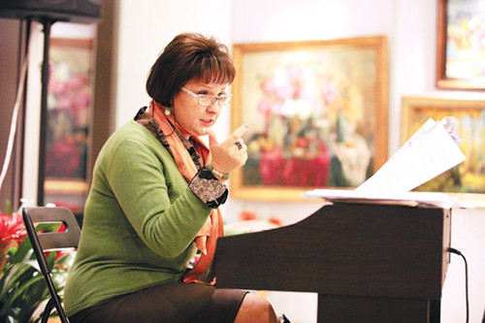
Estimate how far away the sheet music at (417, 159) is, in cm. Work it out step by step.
Opposite edges: (373, 193), (453, 117)
True span: about 26.9 cm
Span in the image = sqrt((453 - 373)^2 + (193 - 117)^2) = 110 px
Focal length: about 1170 px
Depth = focal length * true span / span in the image = 1170 * 26.9 / 110 = 286.1 cm
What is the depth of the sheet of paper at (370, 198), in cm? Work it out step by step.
Opposite edges: (303, 193), (457, 202)
True span: about 32.5 cm
Span in the image = sqrt((457 - 303)^2 + (202 - 193)^2) = 154 px
Depth = focal length * true span / span in the image = 1170 * 32.5 / 154 = 246.9 cm
